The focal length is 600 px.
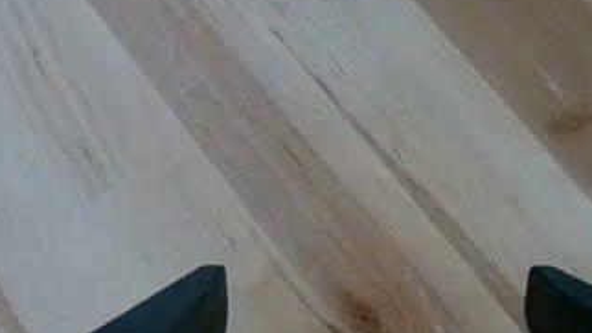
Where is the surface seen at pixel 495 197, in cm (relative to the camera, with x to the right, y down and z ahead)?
(6.4, 1.0, 18.7)

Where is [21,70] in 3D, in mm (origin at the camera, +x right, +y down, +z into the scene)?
(-96, -33, 214)

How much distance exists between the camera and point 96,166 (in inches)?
8.04

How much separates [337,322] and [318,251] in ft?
0.076

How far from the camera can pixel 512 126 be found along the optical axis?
0.190 m

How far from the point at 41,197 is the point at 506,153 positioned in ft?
0.510

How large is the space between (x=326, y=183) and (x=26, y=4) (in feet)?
0.413

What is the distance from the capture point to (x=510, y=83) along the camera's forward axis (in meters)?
0.193

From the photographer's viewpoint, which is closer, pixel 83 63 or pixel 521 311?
pixel 521 311

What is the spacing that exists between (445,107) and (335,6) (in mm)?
51

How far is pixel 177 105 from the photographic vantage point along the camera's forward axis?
0.205 meters

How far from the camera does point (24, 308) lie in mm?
198

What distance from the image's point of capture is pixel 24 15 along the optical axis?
218 mm

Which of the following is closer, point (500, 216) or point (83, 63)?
point (500, 216)

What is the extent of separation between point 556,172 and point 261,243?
9.7 centimetres

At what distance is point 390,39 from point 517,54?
0.042 m

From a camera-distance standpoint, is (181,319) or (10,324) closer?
(181,319)

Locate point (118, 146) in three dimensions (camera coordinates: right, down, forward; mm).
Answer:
(-60, -7, 205)

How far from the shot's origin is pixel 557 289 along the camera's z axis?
91mm

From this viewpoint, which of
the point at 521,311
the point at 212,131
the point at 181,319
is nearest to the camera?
the point at 181,319

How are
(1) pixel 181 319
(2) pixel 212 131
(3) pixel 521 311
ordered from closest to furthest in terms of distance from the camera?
(1) pixel 181 319 < (3) pixel 521 311 < (2) pixel 212 131

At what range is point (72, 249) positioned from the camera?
20.0 cm

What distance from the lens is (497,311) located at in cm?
18.0
